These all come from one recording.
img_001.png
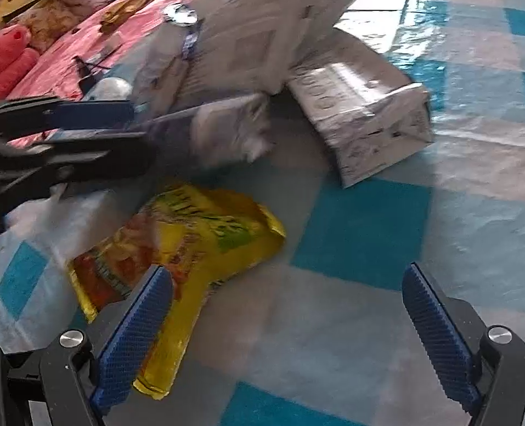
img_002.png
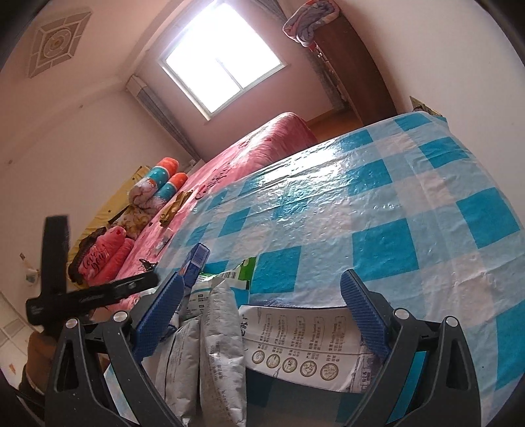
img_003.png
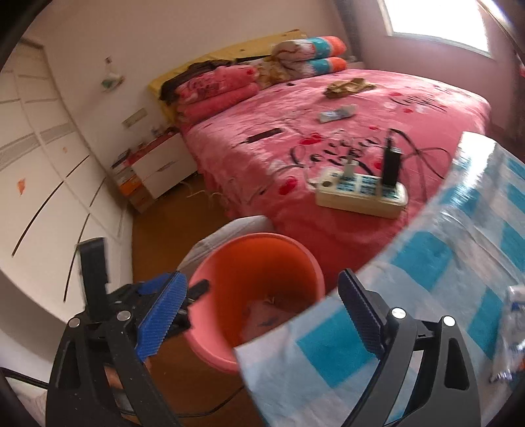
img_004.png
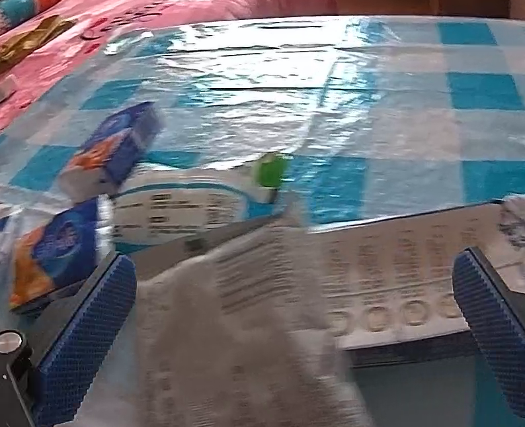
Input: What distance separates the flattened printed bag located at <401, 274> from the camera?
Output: 6.0in
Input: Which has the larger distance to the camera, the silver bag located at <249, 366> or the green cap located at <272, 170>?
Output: The green cap
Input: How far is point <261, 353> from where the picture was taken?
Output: 4.7in
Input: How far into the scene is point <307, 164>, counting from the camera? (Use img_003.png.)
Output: 19.1in
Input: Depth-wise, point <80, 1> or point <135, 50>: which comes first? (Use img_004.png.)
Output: Point <135, 50>
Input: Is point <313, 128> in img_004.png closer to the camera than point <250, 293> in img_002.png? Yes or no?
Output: No
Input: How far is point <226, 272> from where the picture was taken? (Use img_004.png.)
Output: 5.6in
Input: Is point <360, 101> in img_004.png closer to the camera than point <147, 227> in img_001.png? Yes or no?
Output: No
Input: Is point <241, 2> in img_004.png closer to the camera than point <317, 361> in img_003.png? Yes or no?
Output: No
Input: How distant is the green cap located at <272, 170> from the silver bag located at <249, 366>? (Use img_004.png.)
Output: 4.7in
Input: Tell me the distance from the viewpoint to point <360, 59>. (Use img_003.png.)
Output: 75.5in
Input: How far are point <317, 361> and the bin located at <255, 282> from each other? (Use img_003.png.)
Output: 11.3in
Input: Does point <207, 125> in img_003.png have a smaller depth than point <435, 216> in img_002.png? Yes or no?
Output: No
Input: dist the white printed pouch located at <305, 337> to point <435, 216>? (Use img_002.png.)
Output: 5.8in
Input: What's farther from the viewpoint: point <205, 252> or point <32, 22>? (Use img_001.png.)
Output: Point <32, 22>
